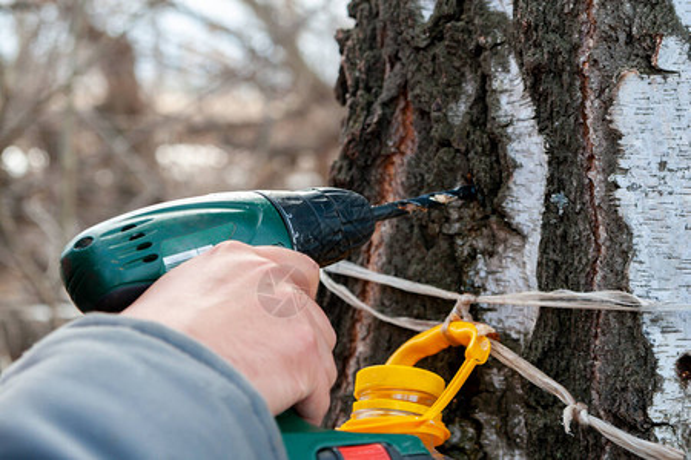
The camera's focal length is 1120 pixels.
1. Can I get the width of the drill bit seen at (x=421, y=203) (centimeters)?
0.8 cm.
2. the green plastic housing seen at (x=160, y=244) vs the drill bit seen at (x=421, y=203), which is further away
The drill bit.
